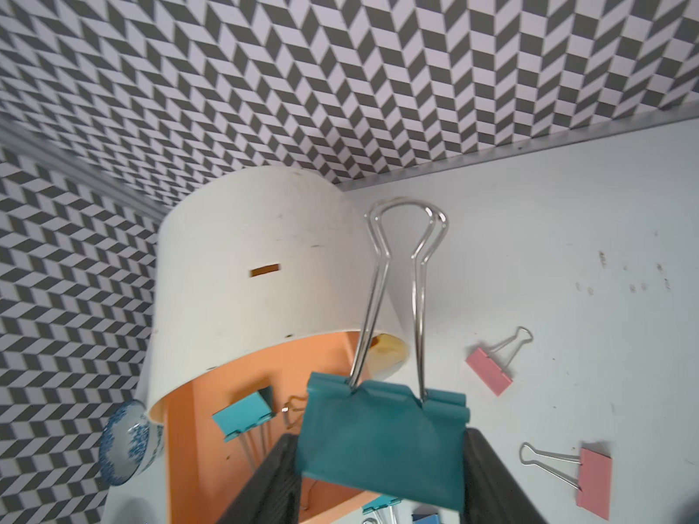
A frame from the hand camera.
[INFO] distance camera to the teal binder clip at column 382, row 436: 0.077 m
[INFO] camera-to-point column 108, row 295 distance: 0.624 m
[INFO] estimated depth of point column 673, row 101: 0.368 m
